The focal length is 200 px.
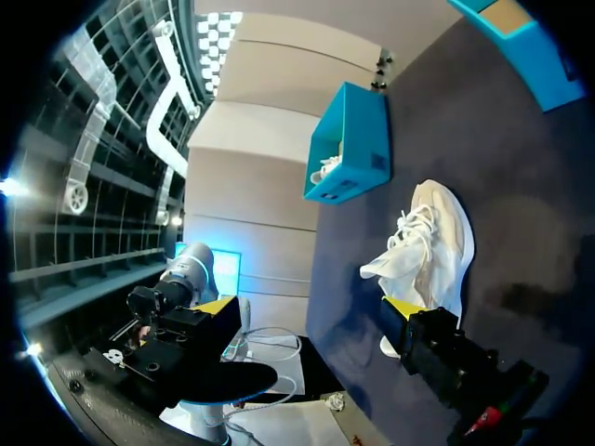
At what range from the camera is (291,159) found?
1693mm

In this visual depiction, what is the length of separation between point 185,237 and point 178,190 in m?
5.723

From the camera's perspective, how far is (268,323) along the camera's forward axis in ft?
5.991

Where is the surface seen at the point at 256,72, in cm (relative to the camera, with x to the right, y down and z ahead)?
(-60.1, -173.3, 160.7)

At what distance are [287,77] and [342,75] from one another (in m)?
0.641

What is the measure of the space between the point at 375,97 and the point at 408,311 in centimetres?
61.2

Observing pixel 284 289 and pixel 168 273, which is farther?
pixel 284 289

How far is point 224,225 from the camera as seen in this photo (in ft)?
6.123

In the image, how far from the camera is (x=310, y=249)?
6.846ft

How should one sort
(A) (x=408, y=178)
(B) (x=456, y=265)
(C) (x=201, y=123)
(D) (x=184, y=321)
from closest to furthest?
(D) (x=184, y=321), (B) (x=456, y=265), (A) (x=408, y=178), (C) (x=201, y=123)

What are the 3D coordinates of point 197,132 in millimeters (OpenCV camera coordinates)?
(-1086, -929, 1497)

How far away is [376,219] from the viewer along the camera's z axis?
20.00 inches

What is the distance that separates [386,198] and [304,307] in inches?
72.05

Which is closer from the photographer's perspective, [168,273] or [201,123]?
[168,273]

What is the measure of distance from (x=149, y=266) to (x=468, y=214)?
7.773 metres

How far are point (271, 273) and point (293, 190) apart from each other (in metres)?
0.877

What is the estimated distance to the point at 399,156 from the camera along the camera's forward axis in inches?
16.88

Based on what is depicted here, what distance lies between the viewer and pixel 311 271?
3.262 feet

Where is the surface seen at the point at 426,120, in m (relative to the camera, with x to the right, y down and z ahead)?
(0.257, -0.241, 0.330)

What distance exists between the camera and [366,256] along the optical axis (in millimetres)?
528

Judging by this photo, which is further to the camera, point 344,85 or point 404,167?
point 344,85

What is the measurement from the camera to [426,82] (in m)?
0.308

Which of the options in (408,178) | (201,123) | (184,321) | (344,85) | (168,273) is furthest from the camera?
(201,123)
